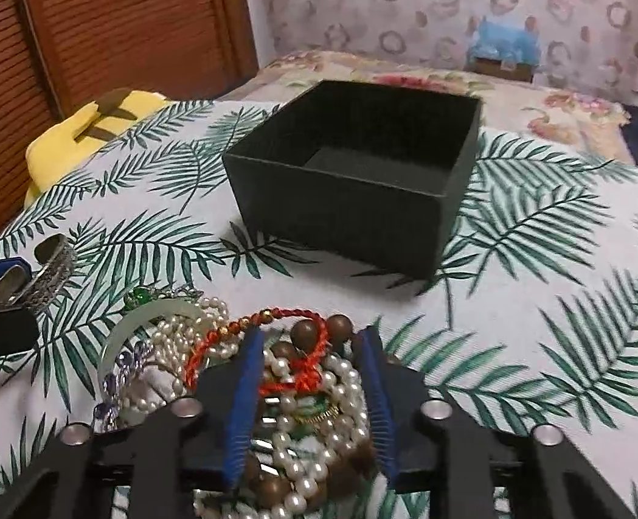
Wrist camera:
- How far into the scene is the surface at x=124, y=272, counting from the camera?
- 232 millimeters
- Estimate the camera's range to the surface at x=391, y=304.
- 190 millimeters
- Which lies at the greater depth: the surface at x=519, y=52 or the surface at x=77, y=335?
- the surface at x=519, y=52
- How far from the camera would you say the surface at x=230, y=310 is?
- 200 millimeters
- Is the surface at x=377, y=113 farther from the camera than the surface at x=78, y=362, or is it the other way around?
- the surface at x=377, y=113
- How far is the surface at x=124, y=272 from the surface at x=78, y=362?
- 73 millimeters
